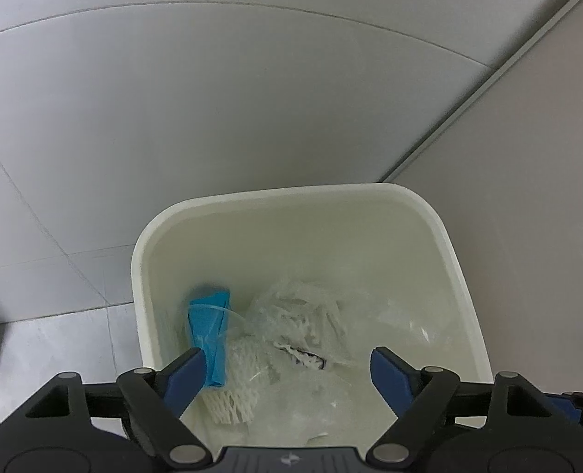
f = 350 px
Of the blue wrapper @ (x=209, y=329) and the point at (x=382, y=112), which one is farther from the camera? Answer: the blue wrapper @ (x=209, y=329)
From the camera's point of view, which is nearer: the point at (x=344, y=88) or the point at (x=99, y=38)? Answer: the point at (x=99, y=38)
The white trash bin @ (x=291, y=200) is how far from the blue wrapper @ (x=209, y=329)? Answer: approximately 143 mm
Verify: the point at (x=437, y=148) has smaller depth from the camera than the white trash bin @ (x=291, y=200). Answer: nope
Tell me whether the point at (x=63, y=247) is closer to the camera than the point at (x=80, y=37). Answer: nope
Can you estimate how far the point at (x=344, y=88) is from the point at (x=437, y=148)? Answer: approximately 122 mm
